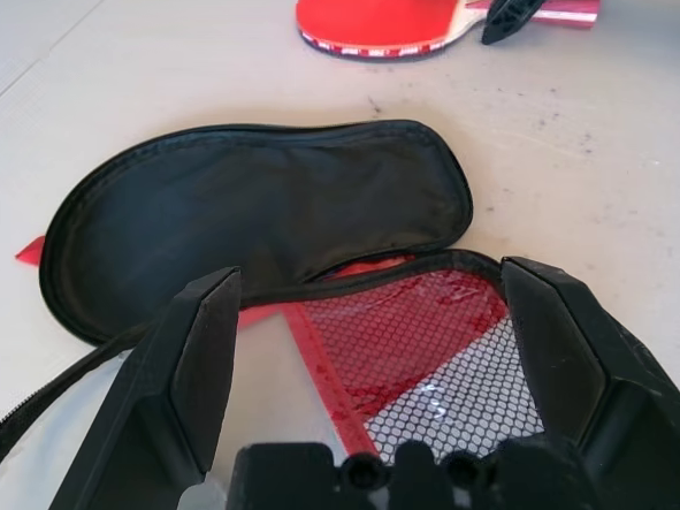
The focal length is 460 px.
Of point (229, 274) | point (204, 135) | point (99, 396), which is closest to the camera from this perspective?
point (229, 274)

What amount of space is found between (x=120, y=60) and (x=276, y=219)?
0.253m

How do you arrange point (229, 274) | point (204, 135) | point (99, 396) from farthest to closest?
1. point (204, 135)
2. point (99, 396)
3. point (229, 274)

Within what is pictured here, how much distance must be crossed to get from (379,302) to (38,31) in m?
0.452

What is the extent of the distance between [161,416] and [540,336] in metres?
0.079

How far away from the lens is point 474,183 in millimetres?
289

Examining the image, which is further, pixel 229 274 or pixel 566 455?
pixel 229 274

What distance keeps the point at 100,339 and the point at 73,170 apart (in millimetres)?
150

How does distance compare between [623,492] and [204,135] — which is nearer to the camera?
[623,492]

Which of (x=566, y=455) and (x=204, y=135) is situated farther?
(x=204, y=135)

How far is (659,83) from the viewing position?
324 millimetres

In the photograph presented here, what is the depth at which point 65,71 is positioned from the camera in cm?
40.4

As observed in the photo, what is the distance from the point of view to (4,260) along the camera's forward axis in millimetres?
285

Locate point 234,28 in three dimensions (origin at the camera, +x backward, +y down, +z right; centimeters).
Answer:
(-42.4, -21.0, -9.8)

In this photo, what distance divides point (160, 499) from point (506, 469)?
0.060 metres

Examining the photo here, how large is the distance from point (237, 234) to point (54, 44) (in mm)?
319

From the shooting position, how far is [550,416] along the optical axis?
0.303ft

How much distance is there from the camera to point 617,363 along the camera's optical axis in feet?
0.254

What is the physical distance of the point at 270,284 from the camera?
254 millimetres

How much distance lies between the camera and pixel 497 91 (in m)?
0.337

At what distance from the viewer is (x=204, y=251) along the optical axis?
275 millimetres

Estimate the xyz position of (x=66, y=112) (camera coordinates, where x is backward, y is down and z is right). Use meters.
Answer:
(-0.370, -0.116, -0.223)

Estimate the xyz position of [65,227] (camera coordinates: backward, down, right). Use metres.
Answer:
(-0.289, -0.018, -0.175)
